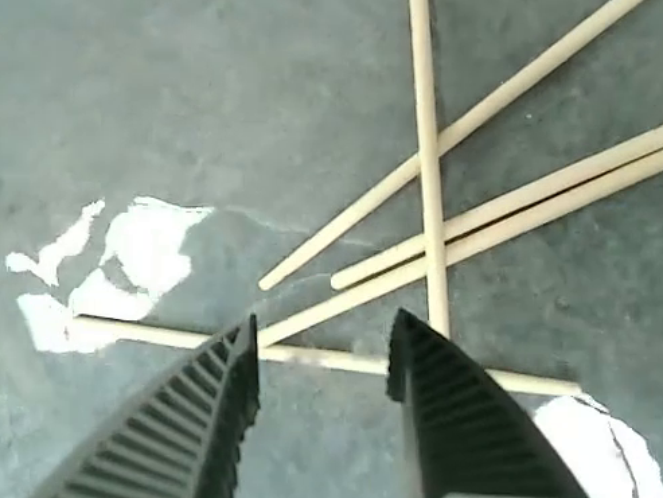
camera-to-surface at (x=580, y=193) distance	0.179 m
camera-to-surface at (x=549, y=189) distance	0.181 m
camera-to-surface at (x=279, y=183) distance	0.217 m
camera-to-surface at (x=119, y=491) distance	0.082 m
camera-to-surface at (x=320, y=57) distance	0.209 m
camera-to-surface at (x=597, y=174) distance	0.176 m
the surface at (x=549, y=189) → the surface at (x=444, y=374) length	0.094 m
